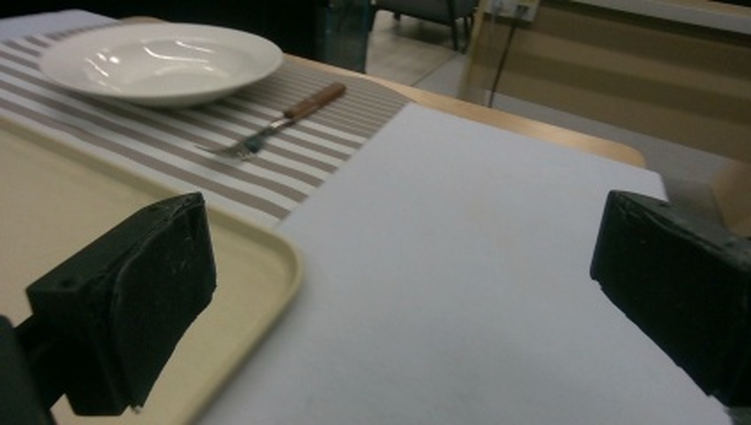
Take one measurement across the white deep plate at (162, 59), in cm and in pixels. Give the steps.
True span ≈ 20.1 cm
Opposite edges: (41, 57), (273, 71)
Span in the image = √((273 − 41)² + (71 − 57)²) = 232 px
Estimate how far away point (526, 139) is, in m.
0.397
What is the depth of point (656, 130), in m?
1.333
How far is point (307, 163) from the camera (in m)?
0.316
